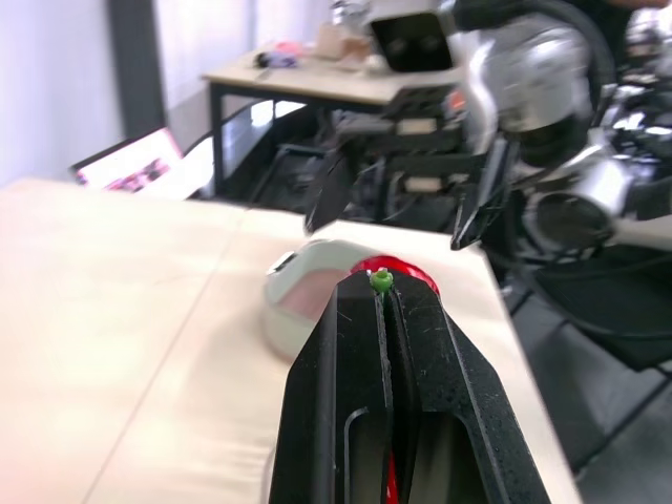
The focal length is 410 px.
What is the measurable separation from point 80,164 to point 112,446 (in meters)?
0.686

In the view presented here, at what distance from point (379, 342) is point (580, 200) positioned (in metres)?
0.333

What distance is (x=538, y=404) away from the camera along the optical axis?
41.1 centimetres

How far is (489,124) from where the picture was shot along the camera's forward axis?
0.239 metres

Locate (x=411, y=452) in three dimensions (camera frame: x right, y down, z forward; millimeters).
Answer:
(11, 29, 60)

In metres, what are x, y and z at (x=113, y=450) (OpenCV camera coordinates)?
(-0.179, 0.160, 0.327)

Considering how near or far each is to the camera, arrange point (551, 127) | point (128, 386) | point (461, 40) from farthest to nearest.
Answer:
1. point (128, 386)
2. point (551, 127)
3. point (461, 40)

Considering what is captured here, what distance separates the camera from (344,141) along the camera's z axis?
249 mm

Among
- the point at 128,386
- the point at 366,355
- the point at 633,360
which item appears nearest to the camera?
the point at 366,355

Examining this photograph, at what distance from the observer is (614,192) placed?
12.95 inches

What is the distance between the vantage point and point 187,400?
1.227ft

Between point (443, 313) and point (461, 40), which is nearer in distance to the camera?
point (443, 313)

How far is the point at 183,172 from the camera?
3.434 feet

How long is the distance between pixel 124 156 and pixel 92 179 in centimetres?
9.7

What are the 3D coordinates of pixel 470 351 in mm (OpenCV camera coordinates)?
(22, 16, 67)

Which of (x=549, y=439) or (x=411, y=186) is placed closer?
(x=411, y=186)

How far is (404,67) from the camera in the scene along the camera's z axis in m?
0.232

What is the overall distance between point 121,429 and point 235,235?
322mm

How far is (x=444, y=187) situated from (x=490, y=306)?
35.6 centimetres

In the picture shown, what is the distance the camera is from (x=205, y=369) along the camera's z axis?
40.6cm

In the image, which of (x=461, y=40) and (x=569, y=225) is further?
(x=569, y=225)

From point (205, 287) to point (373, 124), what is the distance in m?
0.342

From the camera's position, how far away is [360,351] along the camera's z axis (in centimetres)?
6.5
